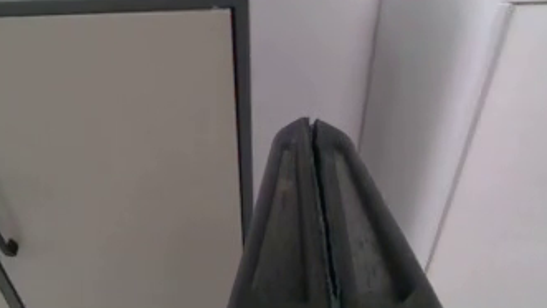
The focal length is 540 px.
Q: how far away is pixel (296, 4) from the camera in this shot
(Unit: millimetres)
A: 642 millimetres
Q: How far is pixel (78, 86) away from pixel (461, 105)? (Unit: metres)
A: 0.293 metres
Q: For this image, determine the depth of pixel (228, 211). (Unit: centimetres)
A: 48.6 centimetres
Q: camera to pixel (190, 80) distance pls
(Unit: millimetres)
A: 390 millimetres
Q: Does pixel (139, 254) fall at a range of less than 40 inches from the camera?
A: Yep
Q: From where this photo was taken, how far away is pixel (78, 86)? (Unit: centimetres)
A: 38.6 centimetres
